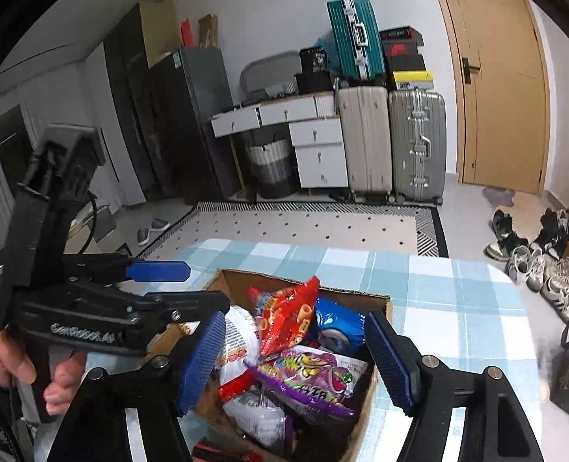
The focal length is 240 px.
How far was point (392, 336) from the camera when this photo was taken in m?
0.08

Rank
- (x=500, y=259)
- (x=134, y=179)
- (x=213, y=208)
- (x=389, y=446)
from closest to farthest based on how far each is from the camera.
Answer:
1. (x=389, y=446)
2. (x=500, y=259)
3. (x=213, y=208)
4. (x=134, y=179)

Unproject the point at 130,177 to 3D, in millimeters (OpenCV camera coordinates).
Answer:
(-1836, -671, 2414)

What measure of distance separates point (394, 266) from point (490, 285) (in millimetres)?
162

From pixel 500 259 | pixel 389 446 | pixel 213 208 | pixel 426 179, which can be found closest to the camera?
pixel 389 446

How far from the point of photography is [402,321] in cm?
25.4

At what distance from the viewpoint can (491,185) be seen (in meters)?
1.45

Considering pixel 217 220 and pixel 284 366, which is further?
pixel 217 220

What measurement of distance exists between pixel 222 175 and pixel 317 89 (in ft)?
3.44

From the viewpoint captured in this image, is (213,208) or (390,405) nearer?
(390,405)

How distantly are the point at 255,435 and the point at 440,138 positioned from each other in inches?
60.85

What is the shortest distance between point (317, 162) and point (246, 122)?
0.57 metres

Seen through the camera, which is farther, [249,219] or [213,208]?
[213,208]

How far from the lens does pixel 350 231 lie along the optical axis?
129.4 cm

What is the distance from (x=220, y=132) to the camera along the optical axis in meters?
1.68

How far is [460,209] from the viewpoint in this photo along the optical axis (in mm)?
1253

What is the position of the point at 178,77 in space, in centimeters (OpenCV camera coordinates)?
(-83.2, -122.3, 148.1)

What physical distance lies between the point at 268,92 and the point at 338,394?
6.582 ft

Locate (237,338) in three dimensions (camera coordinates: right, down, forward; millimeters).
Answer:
(-39, 87, 182)

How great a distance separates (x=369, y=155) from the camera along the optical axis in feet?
4.61

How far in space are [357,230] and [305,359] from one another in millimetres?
1198

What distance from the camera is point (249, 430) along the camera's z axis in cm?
14.4

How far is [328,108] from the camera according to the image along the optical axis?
139.3 centimetres
